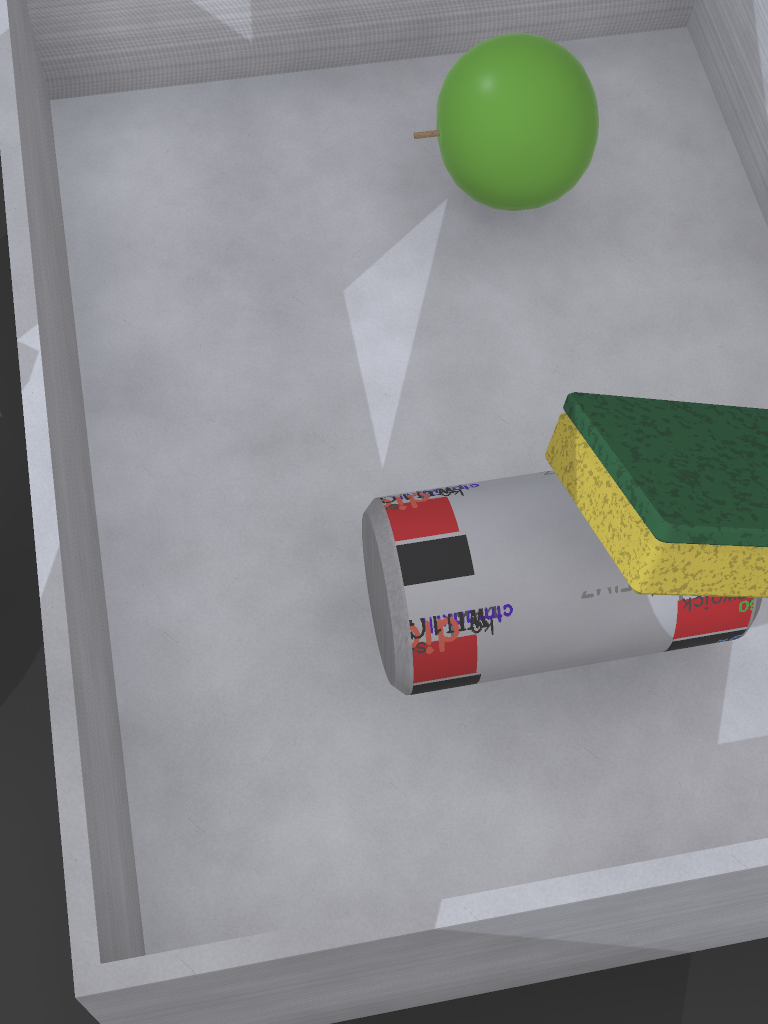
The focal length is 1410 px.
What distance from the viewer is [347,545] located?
0.512m

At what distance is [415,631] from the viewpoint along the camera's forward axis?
43.6cm

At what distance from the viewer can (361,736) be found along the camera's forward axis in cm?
47.8

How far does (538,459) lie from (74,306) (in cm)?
19.2

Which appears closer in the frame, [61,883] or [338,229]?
[61,883]

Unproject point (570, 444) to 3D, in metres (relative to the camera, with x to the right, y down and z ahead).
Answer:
(0.055, -0.020, 0.416)

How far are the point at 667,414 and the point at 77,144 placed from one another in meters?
0.302

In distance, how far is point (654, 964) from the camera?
45.0cm

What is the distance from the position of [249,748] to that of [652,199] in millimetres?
289

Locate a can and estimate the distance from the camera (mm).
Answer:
[513, 588], 438 mm

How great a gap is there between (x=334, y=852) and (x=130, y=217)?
27.5cm

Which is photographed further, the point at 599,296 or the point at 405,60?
the point at 405,60

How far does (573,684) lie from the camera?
49.0 cm

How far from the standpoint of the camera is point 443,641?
0.439 m

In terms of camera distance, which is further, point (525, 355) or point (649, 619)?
point (525, 355)

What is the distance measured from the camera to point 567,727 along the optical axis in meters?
0.483

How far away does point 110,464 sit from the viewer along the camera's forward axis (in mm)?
524

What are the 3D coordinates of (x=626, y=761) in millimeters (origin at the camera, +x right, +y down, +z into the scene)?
(82, 85, 478)
